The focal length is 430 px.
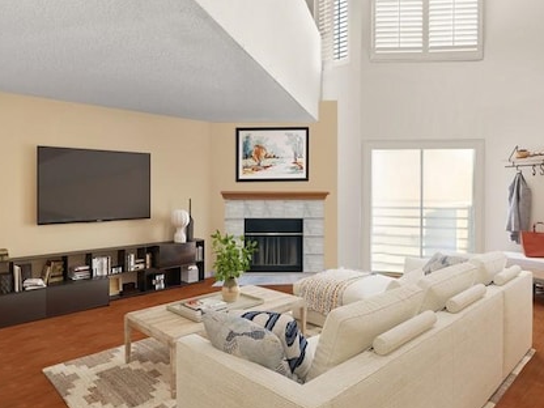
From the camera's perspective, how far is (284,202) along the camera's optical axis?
6.16 metres

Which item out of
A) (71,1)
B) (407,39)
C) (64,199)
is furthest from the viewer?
(407,39)

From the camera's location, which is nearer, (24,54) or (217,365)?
(217,365)

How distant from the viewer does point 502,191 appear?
220 inches

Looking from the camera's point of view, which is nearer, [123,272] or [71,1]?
[71,1]

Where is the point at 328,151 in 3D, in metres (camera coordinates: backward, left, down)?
(-6.16, -0.82, -0.76)

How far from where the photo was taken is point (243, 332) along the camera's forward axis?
185 cm

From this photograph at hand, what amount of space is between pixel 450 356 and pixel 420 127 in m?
4.37

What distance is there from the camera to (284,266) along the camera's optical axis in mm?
6267

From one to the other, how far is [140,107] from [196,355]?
13.3 feet

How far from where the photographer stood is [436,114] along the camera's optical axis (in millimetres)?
5889

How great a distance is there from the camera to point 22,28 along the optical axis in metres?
2.67

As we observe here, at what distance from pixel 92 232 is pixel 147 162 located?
108cm

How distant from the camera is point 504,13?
5484mm

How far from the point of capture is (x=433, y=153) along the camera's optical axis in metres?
6.01

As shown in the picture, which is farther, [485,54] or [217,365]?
[485,54]

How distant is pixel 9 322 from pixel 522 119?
6.18 m

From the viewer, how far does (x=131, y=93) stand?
4.48m

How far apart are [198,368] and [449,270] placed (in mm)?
1703

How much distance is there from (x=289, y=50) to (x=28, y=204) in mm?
3216

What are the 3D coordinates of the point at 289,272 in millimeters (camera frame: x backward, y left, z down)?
(-6199, -262, 972)

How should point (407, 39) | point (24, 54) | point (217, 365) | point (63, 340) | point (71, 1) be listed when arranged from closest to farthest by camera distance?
point (217, 365)
point (71, 1)
point (24, 54)
point (63, 340)
point (407, 39)

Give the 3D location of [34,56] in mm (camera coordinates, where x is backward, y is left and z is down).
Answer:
(-3270, 1741, -1087)
